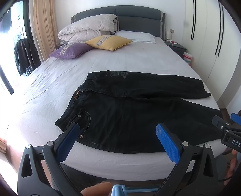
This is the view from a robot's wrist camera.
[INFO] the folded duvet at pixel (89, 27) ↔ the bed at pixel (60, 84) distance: 133.3 centimeters
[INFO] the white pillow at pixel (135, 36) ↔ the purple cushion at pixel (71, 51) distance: 120.5 centimeters
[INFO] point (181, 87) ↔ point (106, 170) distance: 58.7 centimeters
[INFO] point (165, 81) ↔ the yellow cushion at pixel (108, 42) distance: 83.2 centimeters
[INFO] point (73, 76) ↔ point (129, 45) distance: 92.8 centimeters
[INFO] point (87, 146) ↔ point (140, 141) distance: 19.9 centimeters
